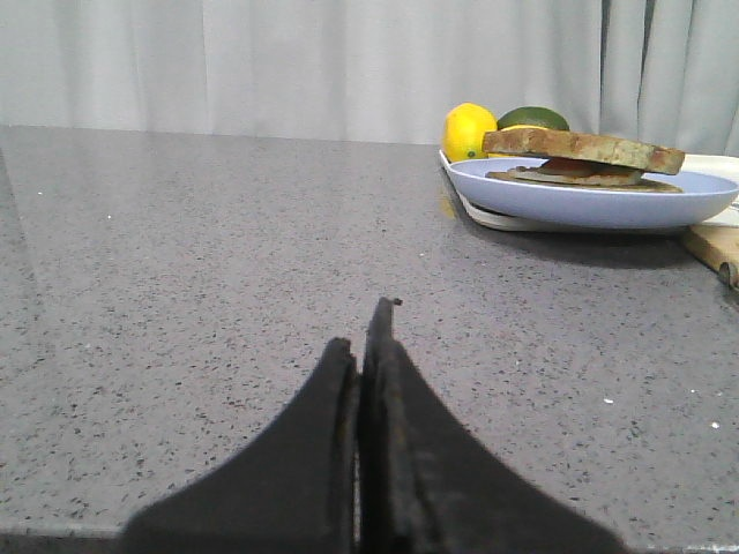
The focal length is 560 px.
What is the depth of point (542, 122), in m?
0.623
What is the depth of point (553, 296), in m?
0.359
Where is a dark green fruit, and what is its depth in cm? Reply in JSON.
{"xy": [531, 118], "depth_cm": 63.4}
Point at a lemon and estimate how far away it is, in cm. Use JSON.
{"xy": [470, 129], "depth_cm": 62.6}
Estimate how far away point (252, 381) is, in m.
0.263
